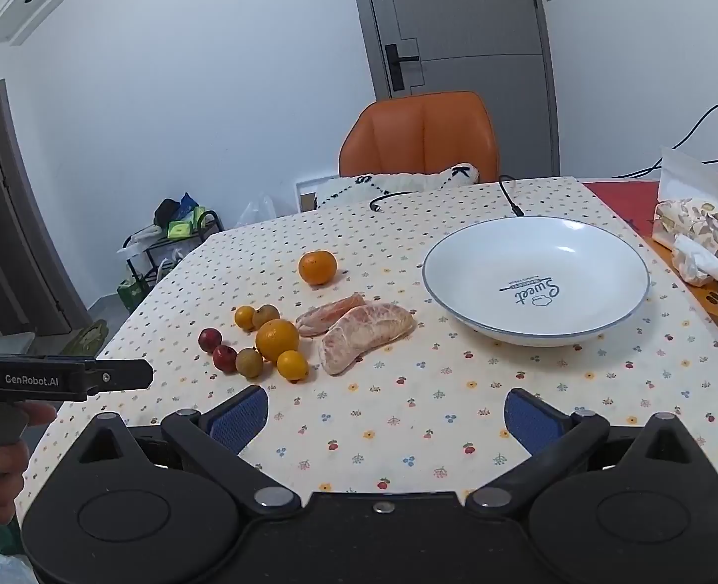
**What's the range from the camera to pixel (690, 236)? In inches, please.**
11.2

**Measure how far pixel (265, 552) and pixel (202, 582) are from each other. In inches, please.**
0.4

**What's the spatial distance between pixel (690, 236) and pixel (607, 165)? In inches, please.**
44.7

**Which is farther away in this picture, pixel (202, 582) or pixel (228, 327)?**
pixel (228, 327)

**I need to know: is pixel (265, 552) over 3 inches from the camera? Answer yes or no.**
No.

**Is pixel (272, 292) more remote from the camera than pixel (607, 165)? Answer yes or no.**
No.

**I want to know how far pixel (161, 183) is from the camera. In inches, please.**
75.6

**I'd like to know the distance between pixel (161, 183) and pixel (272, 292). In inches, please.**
76.4

